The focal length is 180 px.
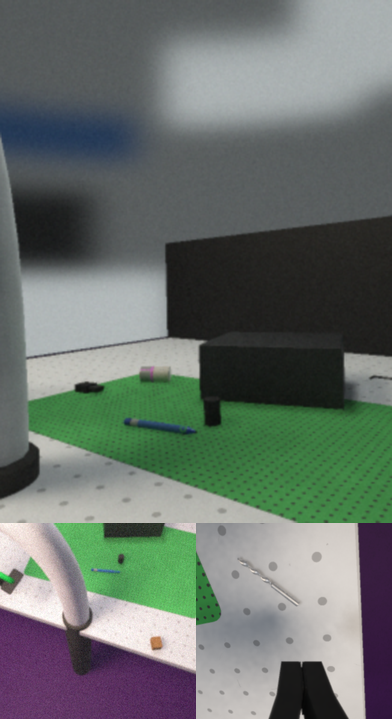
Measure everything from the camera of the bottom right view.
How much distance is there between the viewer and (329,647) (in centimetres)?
16.5

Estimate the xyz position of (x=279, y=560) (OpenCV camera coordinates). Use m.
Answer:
(-0.012, -0.046, 0.141)

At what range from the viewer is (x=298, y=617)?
157 mm

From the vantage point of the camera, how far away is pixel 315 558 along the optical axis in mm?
136

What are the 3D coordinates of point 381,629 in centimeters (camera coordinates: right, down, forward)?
(35.9, 3.7, 80.2)

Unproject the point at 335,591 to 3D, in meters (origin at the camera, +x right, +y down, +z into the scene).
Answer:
(0.031, -0.022, 0.144)

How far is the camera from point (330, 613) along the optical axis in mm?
152

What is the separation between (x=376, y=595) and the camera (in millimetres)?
748

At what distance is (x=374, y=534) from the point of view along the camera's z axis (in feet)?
2.19

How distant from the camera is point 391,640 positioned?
0.81m

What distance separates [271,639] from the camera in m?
0.17

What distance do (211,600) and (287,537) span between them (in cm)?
8.7

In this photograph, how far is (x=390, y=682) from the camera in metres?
0.90
